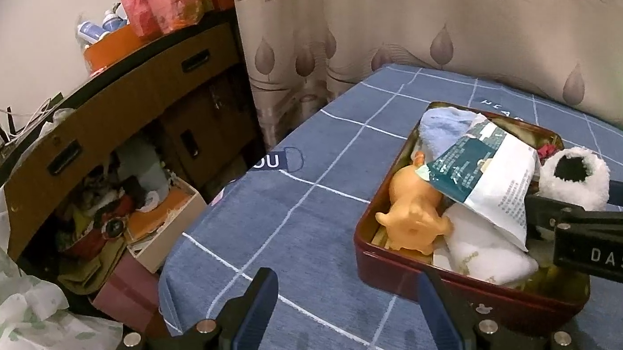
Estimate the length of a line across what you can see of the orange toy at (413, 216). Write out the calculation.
Physical size: about 7.1 cm
Endpoints: (394, 175), (431, 253)
Size in the image = sqrt((431 - 394)^2 + (253 - 175)^2) = 86 px
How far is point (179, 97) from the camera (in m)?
0.571
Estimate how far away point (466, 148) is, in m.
0.188
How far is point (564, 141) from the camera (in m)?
0.320
